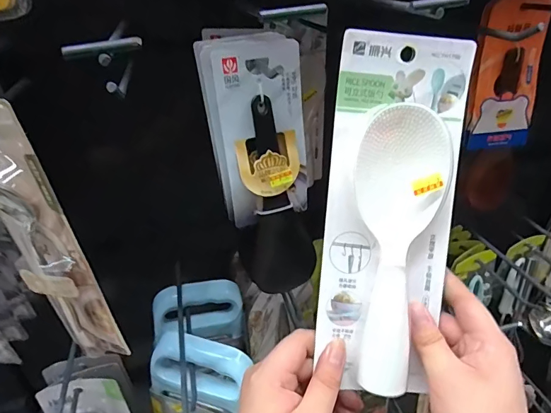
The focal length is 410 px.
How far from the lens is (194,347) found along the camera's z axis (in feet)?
1.612

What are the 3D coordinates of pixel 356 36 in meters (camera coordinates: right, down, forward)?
(0.056, -0.117, 0.284)

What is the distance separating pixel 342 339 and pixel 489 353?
10.1cm

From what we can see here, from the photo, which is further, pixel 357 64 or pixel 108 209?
pixel 108 209

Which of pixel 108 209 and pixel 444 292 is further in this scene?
pixel 108 209

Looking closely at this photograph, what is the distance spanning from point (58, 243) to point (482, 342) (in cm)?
31.8

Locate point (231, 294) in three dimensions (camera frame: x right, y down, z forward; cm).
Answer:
(-6.3, 12.6, 58.7)

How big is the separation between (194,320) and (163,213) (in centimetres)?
19.6

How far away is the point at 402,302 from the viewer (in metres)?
0.290

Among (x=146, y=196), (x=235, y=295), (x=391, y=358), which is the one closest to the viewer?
(x=391, y=358)

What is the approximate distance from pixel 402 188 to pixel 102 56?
20.6 centimetres

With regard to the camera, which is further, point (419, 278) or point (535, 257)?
point (535, 257)

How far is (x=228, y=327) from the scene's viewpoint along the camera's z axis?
59.8 centimetres

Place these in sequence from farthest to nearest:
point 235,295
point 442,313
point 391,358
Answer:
point 235,295 > point 442,313 > point 391,358

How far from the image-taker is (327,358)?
0.304 meters

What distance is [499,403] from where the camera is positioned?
263mm

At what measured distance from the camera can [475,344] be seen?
0.289 m

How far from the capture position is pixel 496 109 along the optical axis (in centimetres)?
50.4

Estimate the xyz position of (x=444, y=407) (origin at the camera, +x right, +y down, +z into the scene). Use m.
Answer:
(0.114, 0.135, 0.277)

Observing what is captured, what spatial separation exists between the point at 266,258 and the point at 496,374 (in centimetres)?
20.8

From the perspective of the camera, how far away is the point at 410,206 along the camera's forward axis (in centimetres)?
29.2

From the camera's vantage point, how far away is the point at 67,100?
0.496 metres

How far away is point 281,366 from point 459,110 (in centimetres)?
22.7
